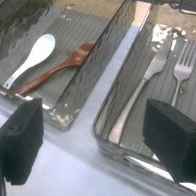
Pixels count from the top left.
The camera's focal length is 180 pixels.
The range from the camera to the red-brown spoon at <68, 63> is 28.6 cm.
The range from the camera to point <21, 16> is 27.9 cm.
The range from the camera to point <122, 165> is 22.5 cm.
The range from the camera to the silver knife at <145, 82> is 27.7 cm.
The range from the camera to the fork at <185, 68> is 28.6 cm.
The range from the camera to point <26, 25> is 29.5 cm.
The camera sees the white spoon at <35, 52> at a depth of 30.1 cm.
